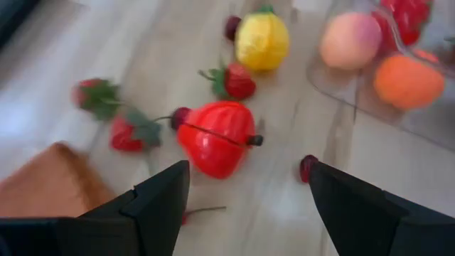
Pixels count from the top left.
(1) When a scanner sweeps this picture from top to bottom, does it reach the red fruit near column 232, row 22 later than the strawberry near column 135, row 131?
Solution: No.
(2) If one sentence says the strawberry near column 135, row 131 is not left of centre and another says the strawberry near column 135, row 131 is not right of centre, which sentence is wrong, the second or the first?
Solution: The first.
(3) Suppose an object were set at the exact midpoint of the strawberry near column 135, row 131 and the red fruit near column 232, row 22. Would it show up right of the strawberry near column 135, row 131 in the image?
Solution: Yes.
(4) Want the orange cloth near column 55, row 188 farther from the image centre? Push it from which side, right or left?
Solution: Right.
